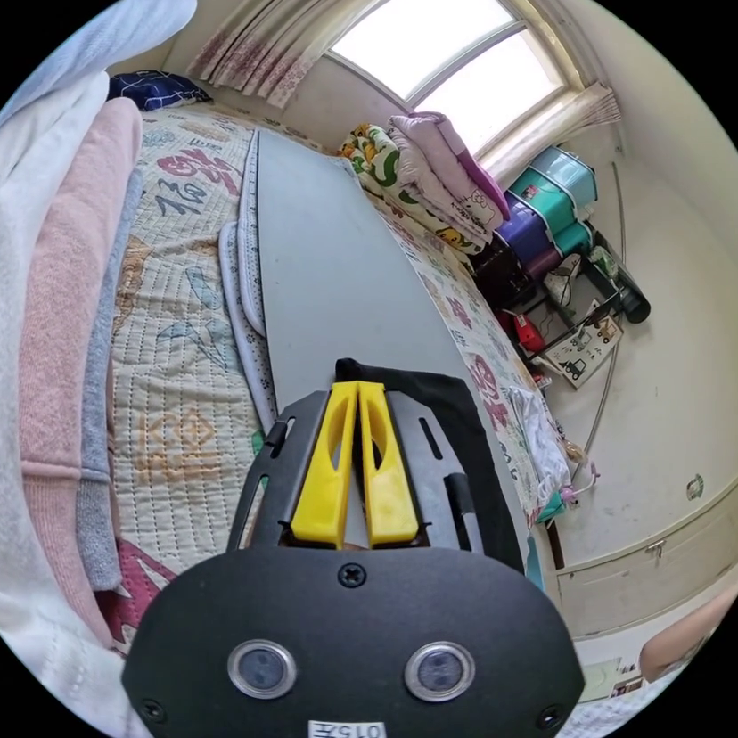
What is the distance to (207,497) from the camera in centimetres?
17.6

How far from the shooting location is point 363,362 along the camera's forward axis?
36.8 centimetres

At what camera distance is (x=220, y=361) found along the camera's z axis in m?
0.25

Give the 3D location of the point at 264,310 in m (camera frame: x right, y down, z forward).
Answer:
(-0.131, -0.074, 0.294)

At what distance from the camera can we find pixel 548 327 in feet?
7.70

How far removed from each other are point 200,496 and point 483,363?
34.24 inches

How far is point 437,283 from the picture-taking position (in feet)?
3.09

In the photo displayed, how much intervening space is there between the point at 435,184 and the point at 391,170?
10.43 inches

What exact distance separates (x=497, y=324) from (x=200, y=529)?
1699 mm

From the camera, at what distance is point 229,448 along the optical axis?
0.686 feet

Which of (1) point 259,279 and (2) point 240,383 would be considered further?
(1) point 259,279

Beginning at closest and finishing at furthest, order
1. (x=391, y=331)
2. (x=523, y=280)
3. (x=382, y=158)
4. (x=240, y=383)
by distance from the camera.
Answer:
(x=240, y=383) < (x=391, y=331) < (x=382, y=158) < (x=523, y=280)

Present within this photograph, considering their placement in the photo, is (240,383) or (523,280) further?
(523,280)

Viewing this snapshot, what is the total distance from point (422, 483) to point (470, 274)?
2.05 m

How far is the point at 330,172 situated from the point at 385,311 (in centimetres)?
89.3

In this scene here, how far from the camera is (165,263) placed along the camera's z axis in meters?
0.25

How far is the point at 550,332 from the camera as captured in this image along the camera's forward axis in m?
2.32

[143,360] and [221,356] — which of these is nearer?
[143,360]

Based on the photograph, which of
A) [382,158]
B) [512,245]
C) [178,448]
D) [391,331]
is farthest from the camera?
[512,245]

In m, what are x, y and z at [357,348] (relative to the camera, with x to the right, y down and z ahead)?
(-0.017, -0.032, 0.377)

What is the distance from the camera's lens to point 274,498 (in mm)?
65

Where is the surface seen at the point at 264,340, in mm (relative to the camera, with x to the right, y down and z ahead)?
(-130, -37, 293)

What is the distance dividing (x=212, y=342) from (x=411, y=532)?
28.2 centimetres
